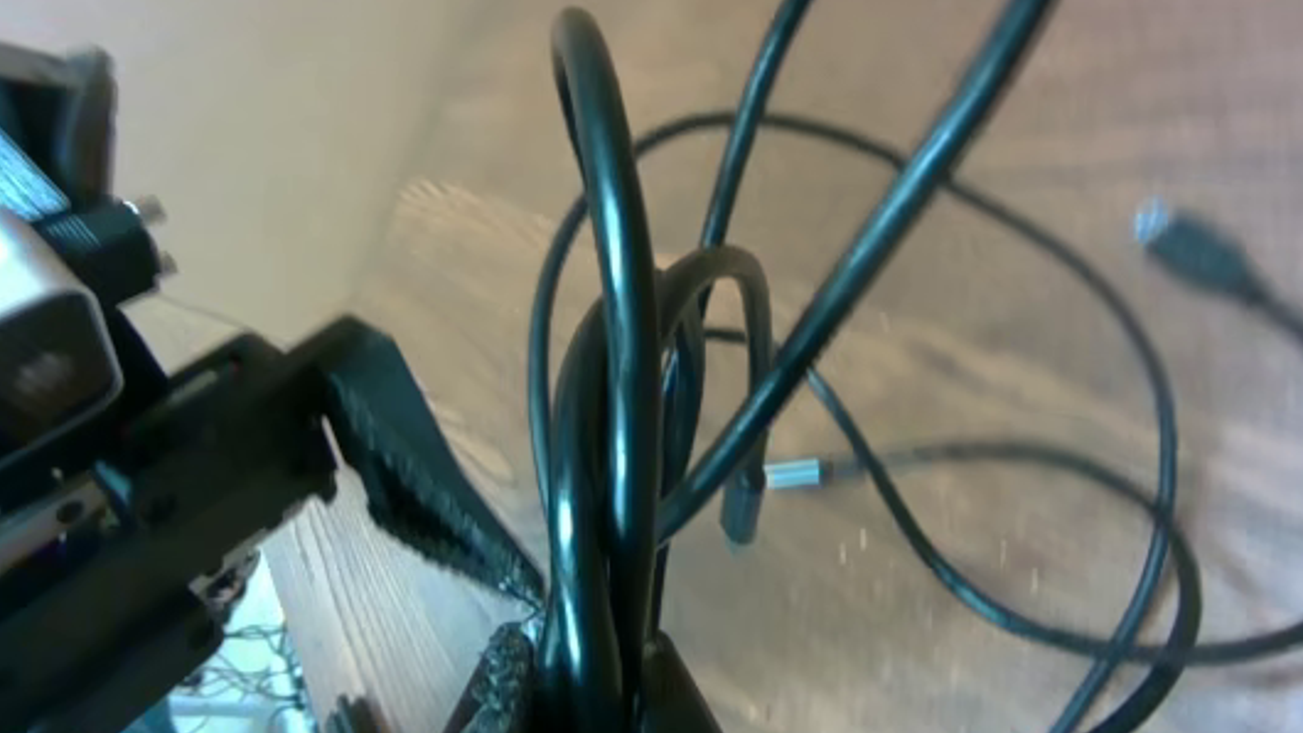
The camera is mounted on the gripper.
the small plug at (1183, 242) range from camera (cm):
25.2
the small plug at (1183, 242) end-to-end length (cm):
4.7
